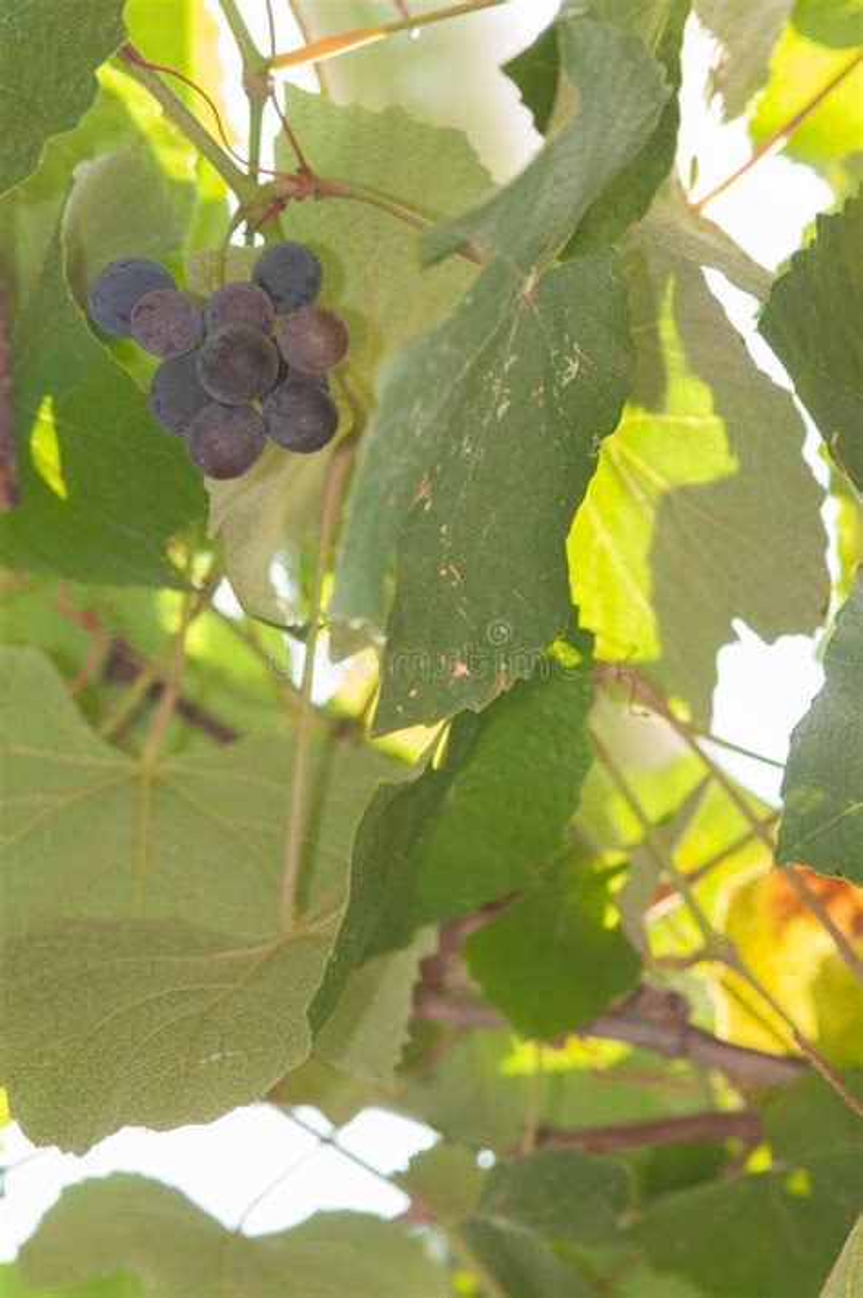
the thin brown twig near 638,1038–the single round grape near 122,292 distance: 0.294 m
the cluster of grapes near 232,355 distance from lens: 0.573 m
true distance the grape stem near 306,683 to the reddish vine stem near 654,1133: 0.260 m
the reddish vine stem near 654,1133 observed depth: 0.834 m
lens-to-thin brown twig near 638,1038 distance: 0.786 m
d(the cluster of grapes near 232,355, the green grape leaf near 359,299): 0.085 m
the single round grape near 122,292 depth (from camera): 0.597 m
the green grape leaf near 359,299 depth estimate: 0.651 m
